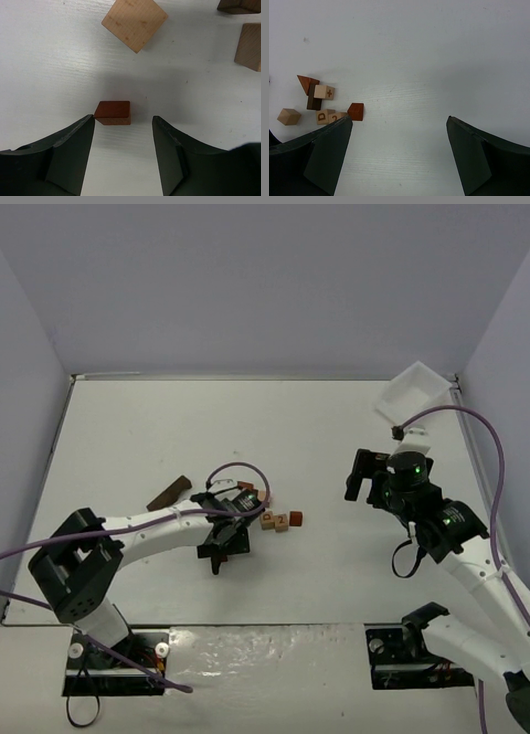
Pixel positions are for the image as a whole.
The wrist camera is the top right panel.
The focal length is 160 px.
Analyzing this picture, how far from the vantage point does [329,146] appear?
104 mm

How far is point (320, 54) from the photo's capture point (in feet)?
1.319

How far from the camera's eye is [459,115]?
32.0 centimetres

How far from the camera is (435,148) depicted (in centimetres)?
32.2

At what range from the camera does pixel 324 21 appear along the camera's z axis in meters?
0.412

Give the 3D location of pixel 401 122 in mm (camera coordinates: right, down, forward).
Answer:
(7, 54, 342)

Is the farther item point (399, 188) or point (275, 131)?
point (275, 131)

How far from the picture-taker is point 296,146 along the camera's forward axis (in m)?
0.078

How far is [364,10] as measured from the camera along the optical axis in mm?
393

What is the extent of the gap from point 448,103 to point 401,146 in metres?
0.132

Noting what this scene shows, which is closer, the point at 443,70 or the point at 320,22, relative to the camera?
the point at 443,70

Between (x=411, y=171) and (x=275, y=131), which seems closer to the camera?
(x=411, y=171)

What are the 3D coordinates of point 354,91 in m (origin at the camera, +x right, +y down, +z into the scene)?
(-0.100, -0.014, 0.371)

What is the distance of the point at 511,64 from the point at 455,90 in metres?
0.117

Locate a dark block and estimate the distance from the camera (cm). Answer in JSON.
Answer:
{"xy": [311, 99], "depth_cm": 35.8}

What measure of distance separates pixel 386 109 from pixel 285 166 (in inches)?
11.31

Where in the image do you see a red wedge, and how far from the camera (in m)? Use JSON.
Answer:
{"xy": [307, 82], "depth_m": 0.365}

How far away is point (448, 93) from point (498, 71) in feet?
0.353

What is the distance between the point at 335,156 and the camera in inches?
4.46
